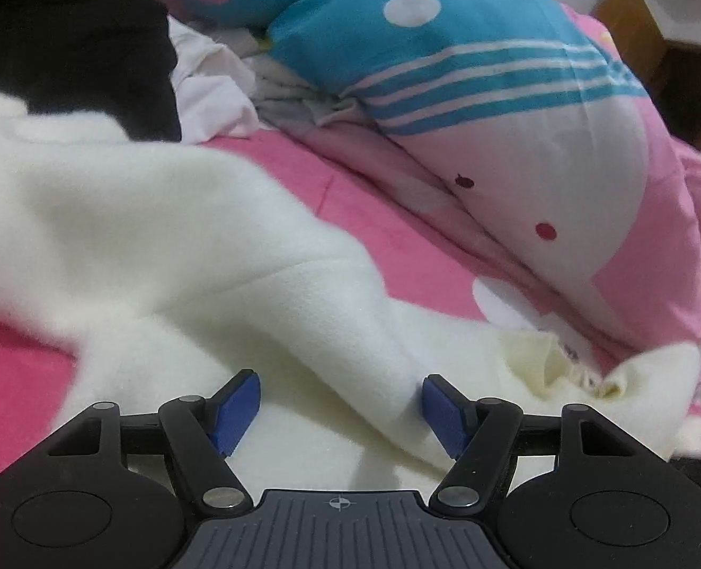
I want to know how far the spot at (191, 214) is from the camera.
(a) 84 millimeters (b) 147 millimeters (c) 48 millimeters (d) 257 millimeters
(b) 147 millimeters
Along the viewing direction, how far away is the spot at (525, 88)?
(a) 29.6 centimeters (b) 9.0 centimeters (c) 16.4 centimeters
(a) 29.6 centimeters
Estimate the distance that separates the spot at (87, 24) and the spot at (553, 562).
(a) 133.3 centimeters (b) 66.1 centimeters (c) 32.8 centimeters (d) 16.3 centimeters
(c) 32.8 centimeters
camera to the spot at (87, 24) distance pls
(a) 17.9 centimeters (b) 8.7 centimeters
(a) 17.9 centimeters
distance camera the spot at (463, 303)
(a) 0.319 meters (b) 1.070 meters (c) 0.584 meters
(a) 0.319 meters
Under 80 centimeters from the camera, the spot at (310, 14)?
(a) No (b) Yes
(b) Yes
